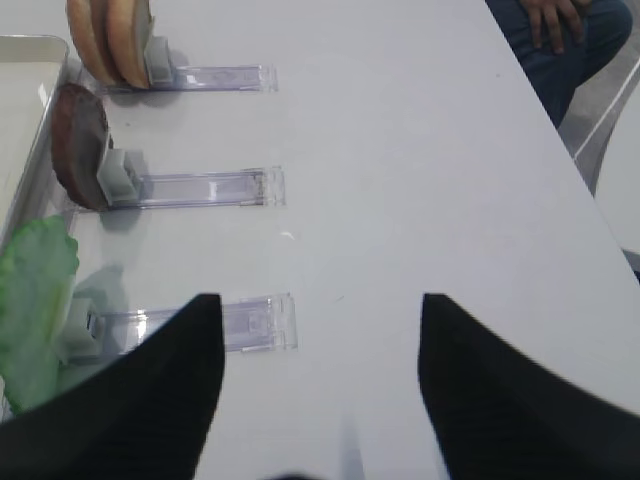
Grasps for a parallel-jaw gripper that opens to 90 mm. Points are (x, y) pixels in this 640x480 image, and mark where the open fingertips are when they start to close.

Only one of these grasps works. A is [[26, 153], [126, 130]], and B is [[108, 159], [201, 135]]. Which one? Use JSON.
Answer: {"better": "A", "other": "misses"}

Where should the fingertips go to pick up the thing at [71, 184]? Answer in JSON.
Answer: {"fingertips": [[31, 165], [121, 120]]}

